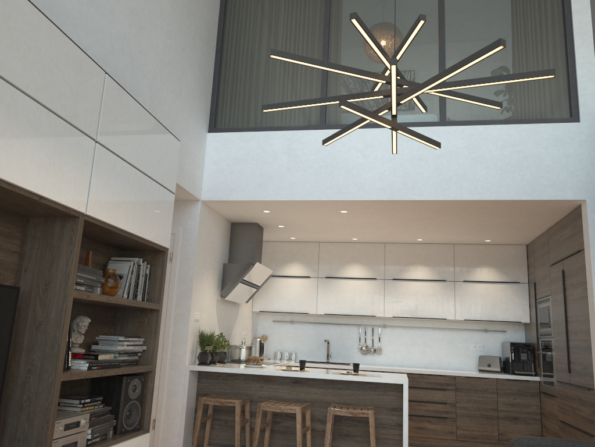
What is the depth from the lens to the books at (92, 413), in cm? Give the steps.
Edges: (58, 412), (111, 409)
True size across the view ≈ 29.9 cm
Apparent size = √((111 - 58)² + (412 - 409)²) = 53 px
Focal length ≈ 520 px
Depth = focal length × true size / apparent size = 520 × 29.9 / 53 = 293.4 cm
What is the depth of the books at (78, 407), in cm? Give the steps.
Edges: (57, 408), (105, 406)
True size across the view ≈ 26.8 cm
Apparent size = √((105 - 57)² + (408 - 406)²) = 48 px
Depth = focal length × true size / apparent size = 520 × 26.8 / 48 = 290.3 cm
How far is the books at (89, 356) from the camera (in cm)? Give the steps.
Edges: (71, 355), (113, 356)
True size across the view ≈ 23.8 cm
Apparent size = √((113 - 71)² + (356 - 355)²) = 42 px
Depth = focal length × true size / apparent size = 520 × 23.8 / 42 = 294.7 cm
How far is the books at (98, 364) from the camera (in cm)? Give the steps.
Edges: (71, 365), (120, 364)
True size across the view ≈ 27.6 cm
Apparent size = √((120 - 71)² + (365 - 364)²) = 49 px
Depth = focal length × true size / apparent size = 520 × 27.6 / 49 = 292.9 cm
